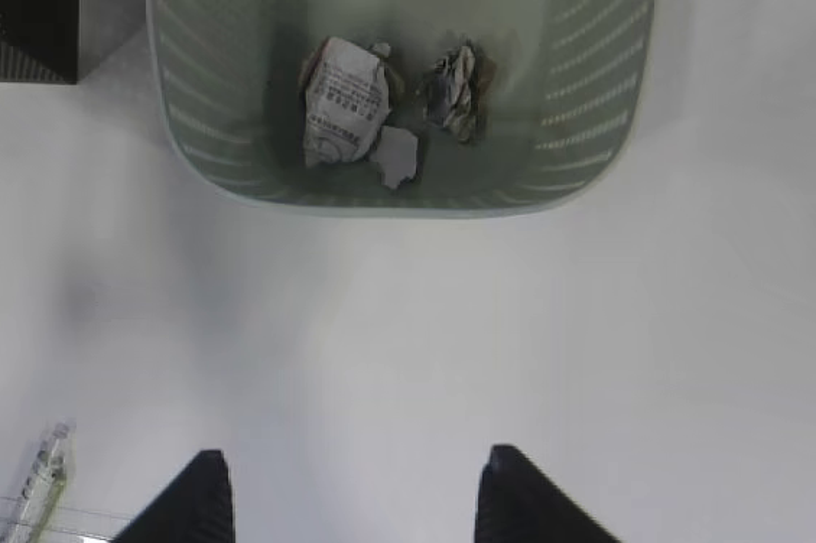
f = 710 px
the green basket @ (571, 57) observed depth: 28.2 cm
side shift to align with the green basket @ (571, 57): right: 9.2 cm
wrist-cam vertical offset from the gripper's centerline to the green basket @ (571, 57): up: 5.1 cm
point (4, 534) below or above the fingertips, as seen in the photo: below
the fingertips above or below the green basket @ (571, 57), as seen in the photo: below
